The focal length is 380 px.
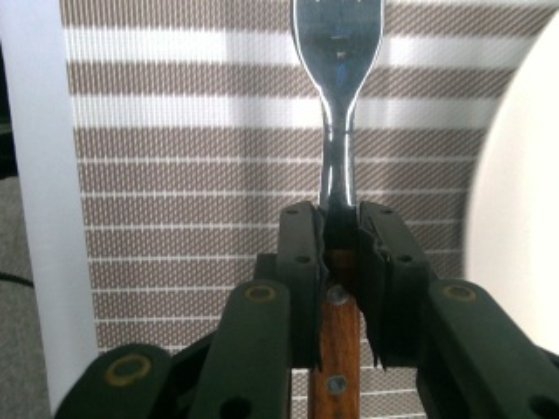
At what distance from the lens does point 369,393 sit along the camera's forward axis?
166 mm

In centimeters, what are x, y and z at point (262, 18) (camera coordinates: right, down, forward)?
(-0.6, -6.8, 13.4)

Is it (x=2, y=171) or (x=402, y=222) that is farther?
(x=2, y=171)

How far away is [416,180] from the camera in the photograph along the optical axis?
15.0cm

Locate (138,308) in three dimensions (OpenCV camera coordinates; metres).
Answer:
(-0.055, 0.039, 0.153)

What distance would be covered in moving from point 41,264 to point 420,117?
156 millimetres

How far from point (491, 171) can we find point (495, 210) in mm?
13

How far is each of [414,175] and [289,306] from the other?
0.102 metres

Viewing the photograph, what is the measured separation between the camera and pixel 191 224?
0.148 meters

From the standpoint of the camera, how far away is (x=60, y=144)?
0.141 meters

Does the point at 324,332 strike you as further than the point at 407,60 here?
No

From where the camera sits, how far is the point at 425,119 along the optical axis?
5.73 inches

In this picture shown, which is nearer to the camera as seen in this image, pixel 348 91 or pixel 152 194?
pixel 348 91

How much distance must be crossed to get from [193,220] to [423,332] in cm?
9.9

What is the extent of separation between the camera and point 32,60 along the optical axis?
13.5 cm

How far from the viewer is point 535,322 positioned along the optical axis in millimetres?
137

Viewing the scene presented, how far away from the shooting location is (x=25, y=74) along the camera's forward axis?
0.136m

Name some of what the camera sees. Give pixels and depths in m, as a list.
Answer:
- fork (338, 96): 0.097 m
- striped placemat (194, 175): 0.144 m
